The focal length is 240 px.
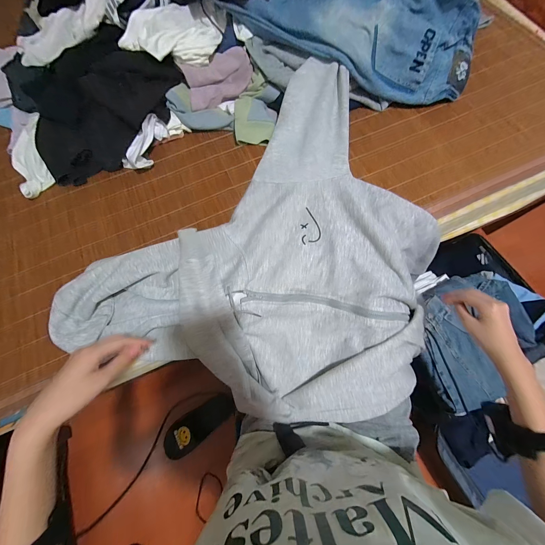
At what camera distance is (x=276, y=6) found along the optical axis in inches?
21.01

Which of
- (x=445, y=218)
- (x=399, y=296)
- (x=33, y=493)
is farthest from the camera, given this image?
(x=445, y=218)

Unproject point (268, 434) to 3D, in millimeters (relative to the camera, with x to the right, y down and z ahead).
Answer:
(-7, 311, 463)

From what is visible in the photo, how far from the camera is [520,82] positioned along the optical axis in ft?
1.977

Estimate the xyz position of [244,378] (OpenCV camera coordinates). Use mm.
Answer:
(-55, 210, 477)

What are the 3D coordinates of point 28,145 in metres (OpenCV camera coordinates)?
(-0.559, -0.291, 0.552)

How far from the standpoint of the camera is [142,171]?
0.552 metres

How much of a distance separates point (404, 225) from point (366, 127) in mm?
286

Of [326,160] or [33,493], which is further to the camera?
[326,160]

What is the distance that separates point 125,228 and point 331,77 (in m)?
0.545

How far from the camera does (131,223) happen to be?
1.679 ft

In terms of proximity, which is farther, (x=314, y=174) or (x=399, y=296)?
(x=314, y=174)

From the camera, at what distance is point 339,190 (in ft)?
1.587

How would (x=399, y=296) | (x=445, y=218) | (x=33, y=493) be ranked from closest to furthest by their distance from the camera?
(x=33, y=493) → (x=399, y=296) → (x=445, y=218)

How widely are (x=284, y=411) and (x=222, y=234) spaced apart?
0.351 m

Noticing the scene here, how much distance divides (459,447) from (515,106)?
88.6 centimetres

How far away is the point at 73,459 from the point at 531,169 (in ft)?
4.853

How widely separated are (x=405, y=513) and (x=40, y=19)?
128.3cm

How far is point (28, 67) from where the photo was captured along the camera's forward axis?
0.609 metres

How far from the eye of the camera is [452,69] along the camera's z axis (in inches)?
21.32

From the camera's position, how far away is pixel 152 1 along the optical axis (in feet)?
1.875

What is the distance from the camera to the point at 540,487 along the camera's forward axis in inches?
11.80

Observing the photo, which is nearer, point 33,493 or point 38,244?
point 33,493
